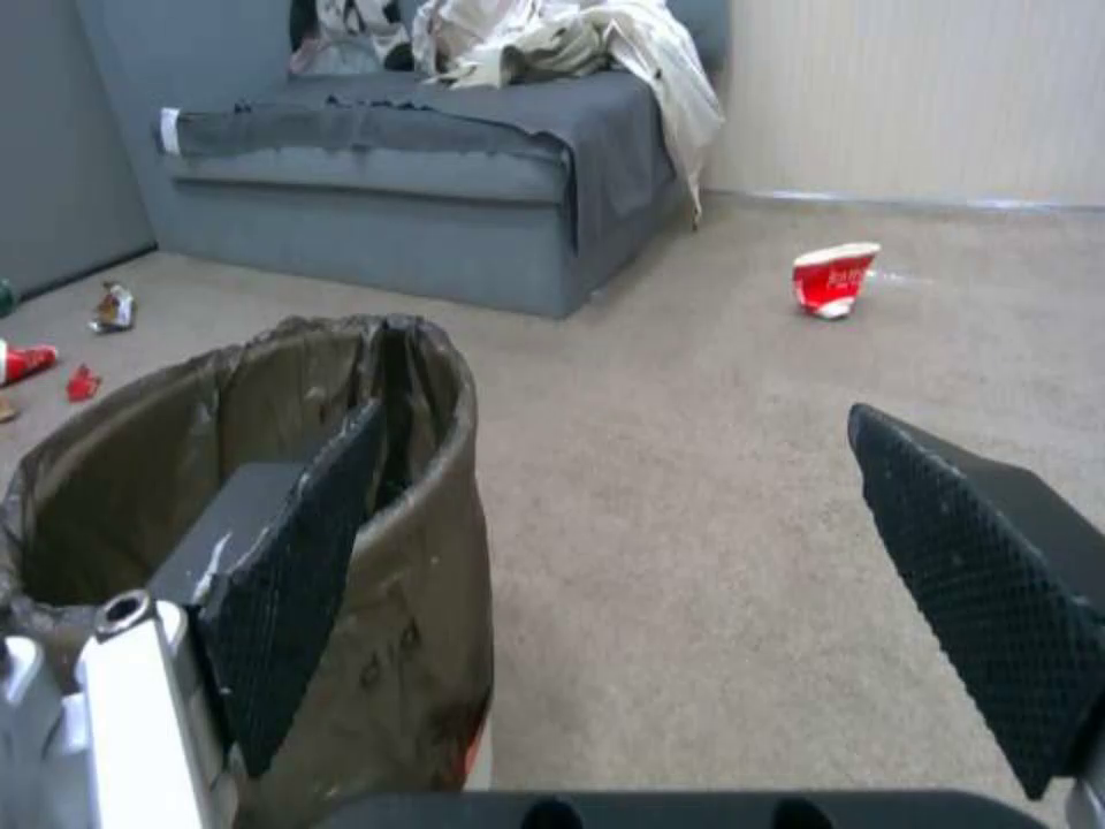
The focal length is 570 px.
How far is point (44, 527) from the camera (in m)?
0.29
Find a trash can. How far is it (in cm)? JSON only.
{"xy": [105, 496], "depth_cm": 34.2}
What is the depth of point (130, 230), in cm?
162.5
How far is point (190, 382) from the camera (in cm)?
38.7
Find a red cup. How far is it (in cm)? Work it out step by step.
Location: (830, 272)
Endpoints: (793, 280), (862, 280)
Span in pixels = 862 - 793 = 69 px
Physical span ≈ 11.7 cm
Depth = focal length × physical span / span in pixels = 570 × 11.7 / 69 = 96.7 cm
